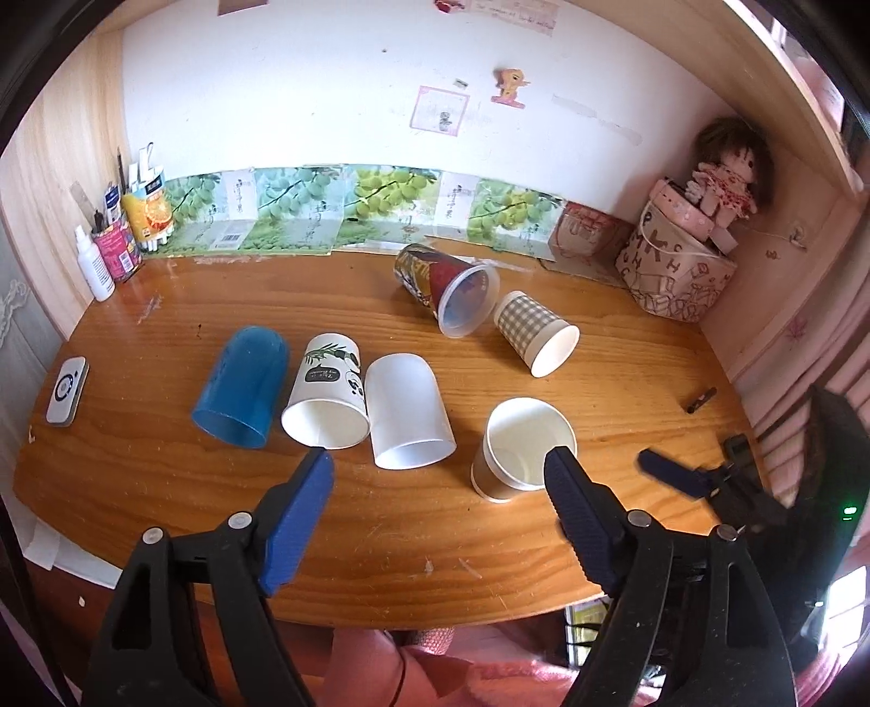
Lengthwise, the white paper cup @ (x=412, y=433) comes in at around 10.0 cm.
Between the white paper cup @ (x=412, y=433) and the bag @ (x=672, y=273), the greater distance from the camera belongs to the bag.
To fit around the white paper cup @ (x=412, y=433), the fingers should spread 6.0 cm.
